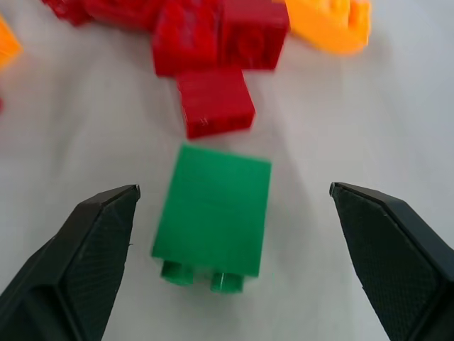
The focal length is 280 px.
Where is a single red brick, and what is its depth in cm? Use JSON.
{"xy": [215, 102], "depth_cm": 13.9}
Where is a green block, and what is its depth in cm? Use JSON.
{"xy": [212, 214], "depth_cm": 10.1}
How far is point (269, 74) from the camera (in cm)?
16.6
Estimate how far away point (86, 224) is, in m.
0.068
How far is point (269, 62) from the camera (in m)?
0.160
